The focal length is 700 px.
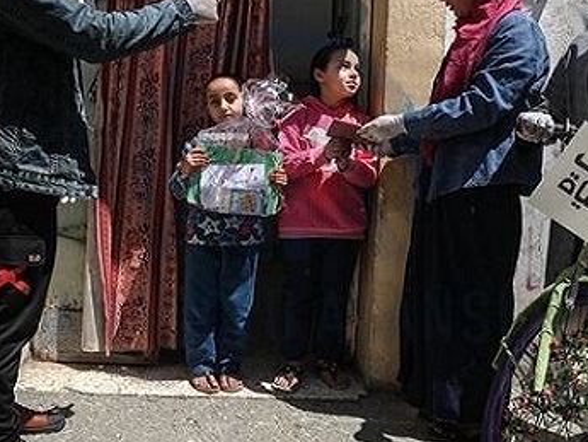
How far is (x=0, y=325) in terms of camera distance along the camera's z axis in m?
2.18

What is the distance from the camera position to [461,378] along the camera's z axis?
278 cm

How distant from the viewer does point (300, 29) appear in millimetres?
6294

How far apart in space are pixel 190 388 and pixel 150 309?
17.9 inches

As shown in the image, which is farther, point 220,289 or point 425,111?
point 220,289

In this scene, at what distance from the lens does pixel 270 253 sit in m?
3.56

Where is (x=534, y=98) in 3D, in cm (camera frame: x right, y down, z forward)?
(90, -47, 265)

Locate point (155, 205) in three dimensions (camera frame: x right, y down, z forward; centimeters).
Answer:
(-69, -8, 345)

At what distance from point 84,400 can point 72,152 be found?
4.33 ft

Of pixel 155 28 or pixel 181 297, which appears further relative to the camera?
pixel 181 297

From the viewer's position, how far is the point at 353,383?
3397mm

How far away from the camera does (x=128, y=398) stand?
3.10m

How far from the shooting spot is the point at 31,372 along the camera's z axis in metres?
3.31

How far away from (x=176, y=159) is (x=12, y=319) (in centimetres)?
146

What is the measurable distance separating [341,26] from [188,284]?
6.47ft

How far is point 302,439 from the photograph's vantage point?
277 cm

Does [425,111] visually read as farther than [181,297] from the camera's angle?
No

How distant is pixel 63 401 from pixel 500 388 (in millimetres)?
1809

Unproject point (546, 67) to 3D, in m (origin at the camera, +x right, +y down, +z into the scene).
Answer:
(0.94, -0.58, 2.62)

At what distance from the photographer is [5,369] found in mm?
2189

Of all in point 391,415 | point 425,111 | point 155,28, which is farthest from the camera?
point 391,415

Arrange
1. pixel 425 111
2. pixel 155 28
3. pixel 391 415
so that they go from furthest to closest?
pixel 391 415, pixel 425 111, pixel 155 28

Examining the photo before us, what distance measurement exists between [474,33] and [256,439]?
1775mm
